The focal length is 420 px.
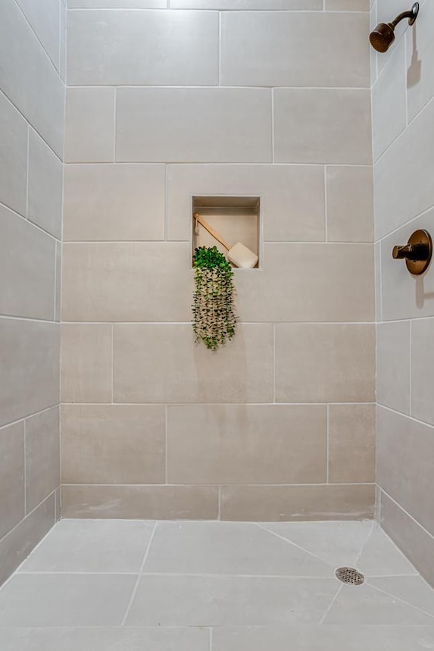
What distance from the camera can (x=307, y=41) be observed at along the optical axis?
152cm

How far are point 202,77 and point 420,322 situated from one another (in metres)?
1.15

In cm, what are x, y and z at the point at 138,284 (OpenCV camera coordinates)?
(-29, -15, 151)

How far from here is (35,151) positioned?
131 centimetres

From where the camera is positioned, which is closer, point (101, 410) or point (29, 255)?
point (29, 255)

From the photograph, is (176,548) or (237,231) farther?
(237,231)

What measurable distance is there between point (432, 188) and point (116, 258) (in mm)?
1035

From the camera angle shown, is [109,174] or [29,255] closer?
[29,255]

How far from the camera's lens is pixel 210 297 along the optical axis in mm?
1474

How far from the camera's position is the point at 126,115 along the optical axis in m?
1.51

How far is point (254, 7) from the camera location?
59.6 inches

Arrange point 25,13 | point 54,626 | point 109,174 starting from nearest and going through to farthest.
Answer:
point 54,626 → point 25,13 → point 109,174

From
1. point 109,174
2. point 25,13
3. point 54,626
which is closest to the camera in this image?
point 54,626

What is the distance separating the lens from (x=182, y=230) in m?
1.50

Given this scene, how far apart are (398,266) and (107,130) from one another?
1.13m

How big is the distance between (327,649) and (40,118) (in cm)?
163

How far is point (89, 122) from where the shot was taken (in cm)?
152

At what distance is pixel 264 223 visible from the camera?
1.51 m

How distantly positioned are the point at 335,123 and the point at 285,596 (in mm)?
1521

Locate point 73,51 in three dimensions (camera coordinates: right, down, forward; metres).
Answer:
(-0.53, -1.01, 1.52)

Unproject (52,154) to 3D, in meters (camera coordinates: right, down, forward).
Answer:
(-0.57, -0.59, 1.43)

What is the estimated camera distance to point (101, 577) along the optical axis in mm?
1145

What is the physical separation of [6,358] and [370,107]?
1.50 metres
